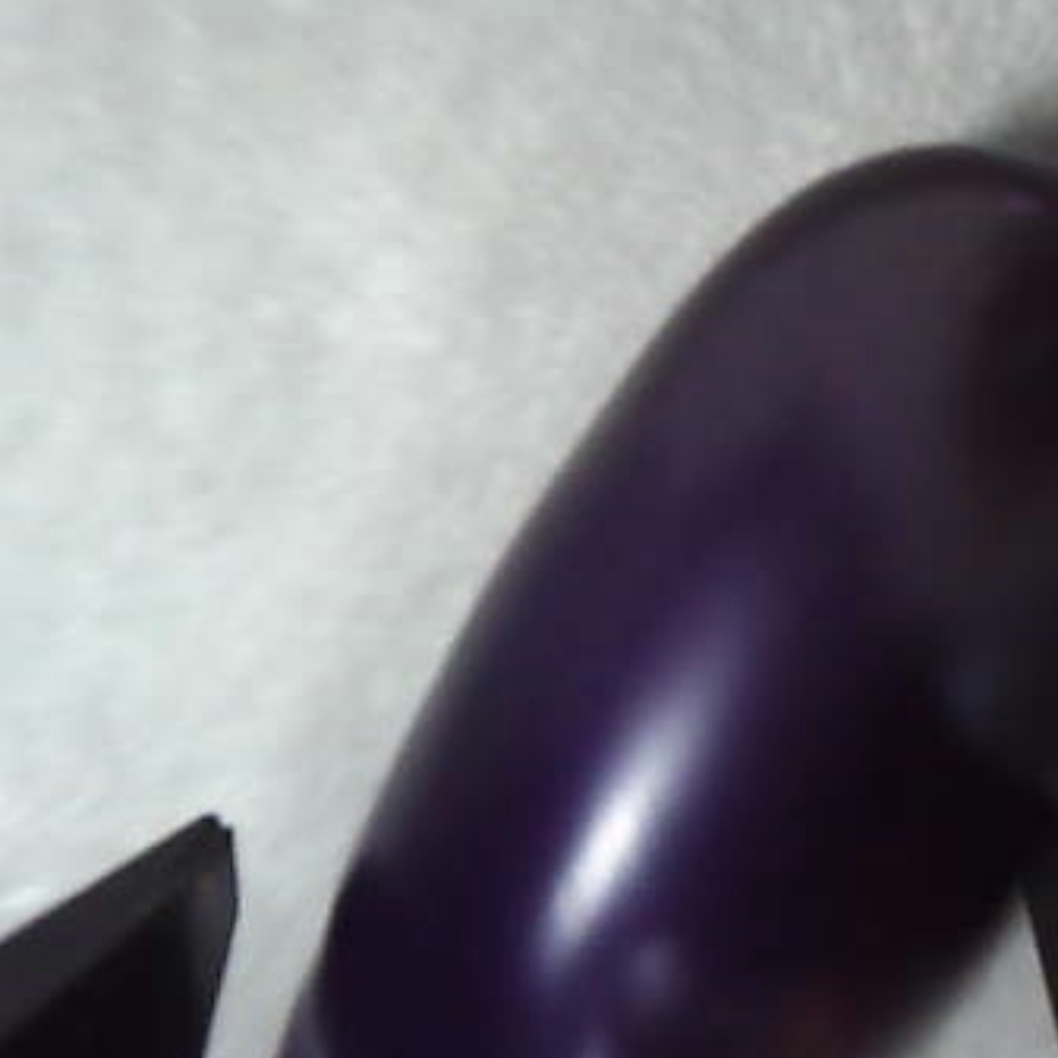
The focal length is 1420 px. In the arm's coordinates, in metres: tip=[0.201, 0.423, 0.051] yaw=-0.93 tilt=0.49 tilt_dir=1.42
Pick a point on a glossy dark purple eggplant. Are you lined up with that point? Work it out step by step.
Glossy dark purple eggplant: at (760, 773)
Where the gripper would land: (641, 856)
Error right in the image ≈ 0.016 m
Error up in the image ≈ 0.013 m
Image right, in the arm's axes = (cos(yaw), sin(yaw)) = (cos(-0.93), sin(-0.93)) = (0.598, -0.802)
Image up, in the arm's axes = (-sin(yaw), cos(yaw)) = (0.802, 0.598)
Move = error right × image right + error up × image up = 0.016 × (0.598, -0.802) + 0.013 × (0.802, 0.598) = (0.020, -0.005) m
Target = tip + move = (0.201, 0.423) + (0.020, -0.005) = (0.221, 0.418) m
Distance to move = √(0.020² + (-0.005)²) = 0.021 m
Lined up (within 0.02 m)? 0.021 ≥ 0.02, so no
